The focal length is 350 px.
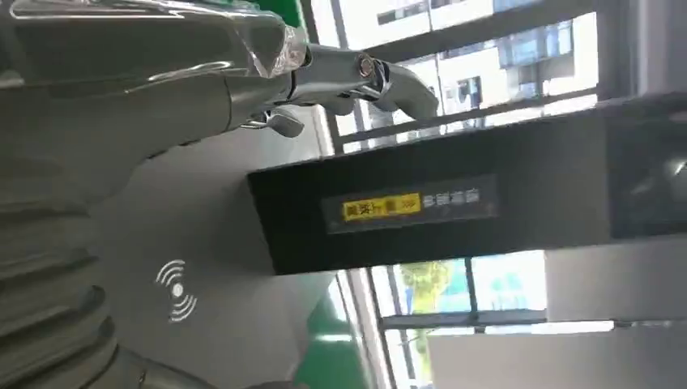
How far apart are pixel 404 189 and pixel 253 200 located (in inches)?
8.20

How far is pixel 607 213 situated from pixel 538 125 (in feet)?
0.35

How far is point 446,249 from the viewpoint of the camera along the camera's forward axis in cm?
38.8

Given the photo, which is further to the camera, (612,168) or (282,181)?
(282,181)

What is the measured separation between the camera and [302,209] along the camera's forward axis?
0.44 meters

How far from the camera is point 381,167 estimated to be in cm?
39.4

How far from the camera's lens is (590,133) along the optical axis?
32.0 centimetres

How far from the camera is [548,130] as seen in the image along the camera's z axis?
329 mm

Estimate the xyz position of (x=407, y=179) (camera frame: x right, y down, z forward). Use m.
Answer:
(0.064, -0.019, 0.386)

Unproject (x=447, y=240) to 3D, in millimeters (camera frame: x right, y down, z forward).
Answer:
(109, 49, 386)

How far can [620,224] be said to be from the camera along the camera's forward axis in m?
0.33

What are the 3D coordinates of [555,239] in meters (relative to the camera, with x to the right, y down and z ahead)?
(0.207, 0.043, 0.347)

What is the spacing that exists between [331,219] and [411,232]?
98mm

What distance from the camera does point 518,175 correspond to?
345mm

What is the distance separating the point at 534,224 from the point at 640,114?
0.13 metres

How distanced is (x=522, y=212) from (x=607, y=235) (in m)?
0.08

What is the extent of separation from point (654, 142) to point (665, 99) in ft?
0.12

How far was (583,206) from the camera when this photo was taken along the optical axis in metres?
0.33

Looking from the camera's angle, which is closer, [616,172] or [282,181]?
[616,172]

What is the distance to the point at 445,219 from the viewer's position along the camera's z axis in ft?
1.25
